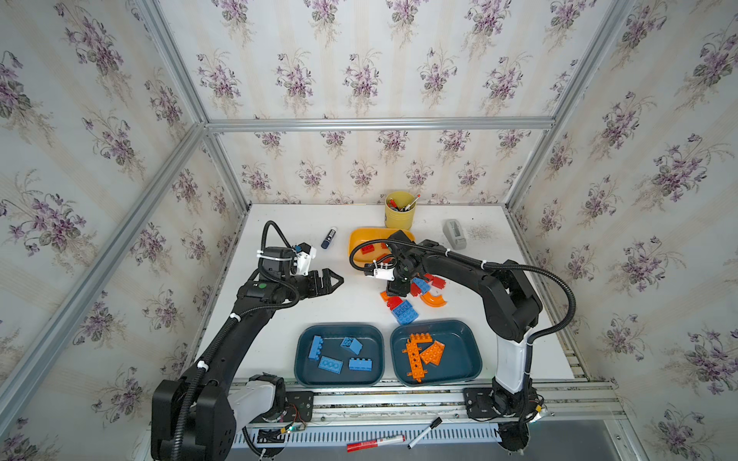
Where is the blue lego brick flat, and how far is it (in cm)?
(314, 352), 80.2 cm
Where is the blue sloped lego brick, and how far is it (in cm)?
(353, 345), 82.3 cm
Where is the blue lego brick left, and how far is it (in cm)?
(325, 363), 80.6 cm
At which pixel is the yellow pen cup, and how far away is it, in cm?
(400, 206), 110.1 cm
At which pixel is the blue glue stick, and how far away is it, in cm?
(329, 236), 109.9 cm
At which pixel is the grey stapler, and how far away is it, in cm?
(452, 228), 111.7 cm
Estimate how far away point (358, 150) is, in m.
1.094
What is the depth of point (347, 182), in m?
1.188
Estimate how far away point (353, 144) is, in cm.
107.0
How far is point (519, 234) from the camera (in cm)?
120.9
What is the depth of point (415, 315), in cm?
90.3
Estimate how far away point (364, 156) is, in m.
1.111
